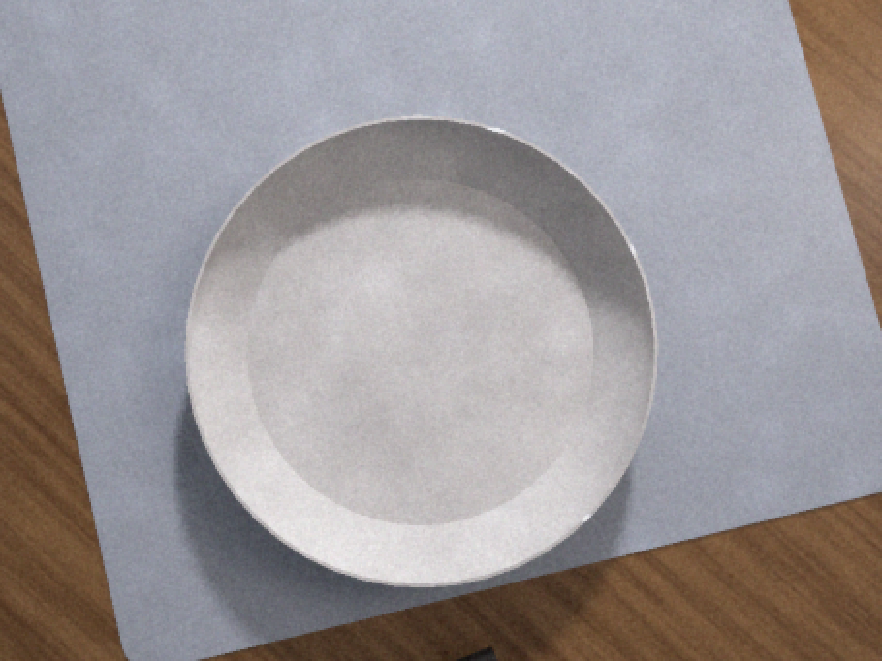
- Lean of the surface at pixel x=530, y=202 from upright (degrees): 58°
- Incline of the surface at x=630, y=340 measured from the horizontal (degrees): 43°
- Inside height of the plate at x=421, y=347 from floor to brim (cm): 2 centimetres
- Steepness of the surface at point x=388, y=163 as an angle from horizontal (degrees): 34°
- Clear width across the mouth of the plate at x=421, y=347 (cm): 21 centimetres
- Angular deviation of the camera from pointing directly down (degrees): 6°
